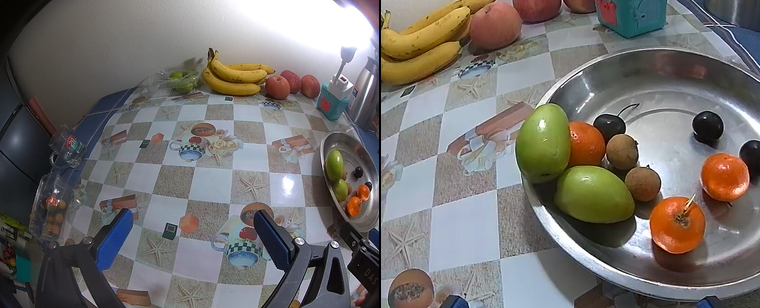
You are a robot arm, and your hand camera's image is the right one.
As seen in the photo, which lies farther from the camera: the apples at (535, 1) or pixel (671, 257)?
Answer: the apples at (535, 1)
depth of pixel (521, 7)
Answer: approx. 393 mm
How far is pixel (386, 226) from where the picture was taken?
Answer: approx. 236 mm
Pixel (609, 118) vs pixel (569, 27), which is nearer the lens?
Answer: pixel (609, 118)
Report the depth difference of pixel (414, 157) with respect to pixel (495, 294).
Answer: approx. 104 mm
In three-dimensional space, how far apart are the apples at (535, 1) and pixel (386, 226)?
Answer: approx. 350 mm
